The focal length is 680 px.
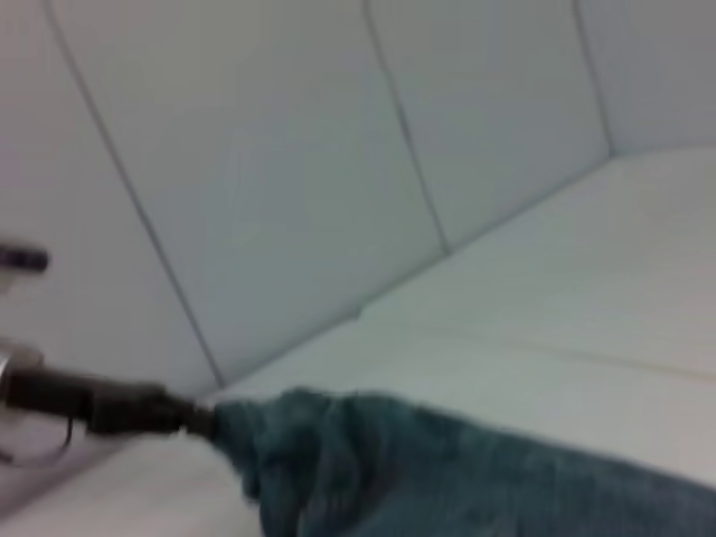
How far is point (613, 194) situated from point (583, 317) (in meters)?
0.41

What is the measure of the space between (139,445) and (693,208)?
28.73 inches

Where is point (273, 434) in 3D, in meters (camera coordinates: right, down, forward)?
(-0.066, 0.119, 0.493)

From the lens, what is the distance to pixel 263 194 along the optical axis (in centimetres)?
89.6

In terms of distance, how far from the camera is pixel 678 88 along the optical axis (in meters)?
1.05

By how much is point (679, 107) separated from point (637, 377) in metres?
0.68

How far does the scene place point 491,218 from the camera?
42.80 inches

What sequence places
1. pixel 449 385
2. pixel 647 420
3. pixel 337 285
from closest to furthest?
pixel 647 420 < pixel 449 385 < pixel 337 285

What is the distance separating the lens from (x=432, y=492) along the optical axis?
0.47 metres

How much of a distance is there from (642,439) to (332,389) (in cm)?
35.9

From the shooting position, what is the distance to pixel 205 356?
878mm

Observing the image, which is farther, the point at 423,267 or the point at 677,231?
the point at 423,267

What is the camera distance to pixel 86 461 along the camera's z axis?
32.25 inches

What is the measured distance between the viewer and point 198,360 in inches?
34.41

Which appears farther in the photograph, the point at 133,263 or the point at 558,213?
the point at 558,213

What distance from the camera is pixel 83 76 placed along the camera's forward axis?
0.78 metres

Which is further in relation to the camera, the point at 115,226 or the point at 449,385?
the point at 115,226

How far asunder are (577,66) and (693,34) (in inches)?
7.38

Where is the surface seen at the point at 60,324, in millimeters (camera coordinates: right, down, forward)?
(-350, 63, 789)

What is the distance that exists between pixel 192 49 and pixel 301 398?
0.51 m

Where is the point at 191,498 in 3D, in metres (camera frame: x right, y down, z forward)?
(-0.160, 0.211, 0.632)

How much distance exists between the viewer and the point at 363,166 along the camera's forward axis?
96.4 centimetres

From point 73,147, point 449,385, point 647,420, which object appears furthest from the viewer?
point 73,147
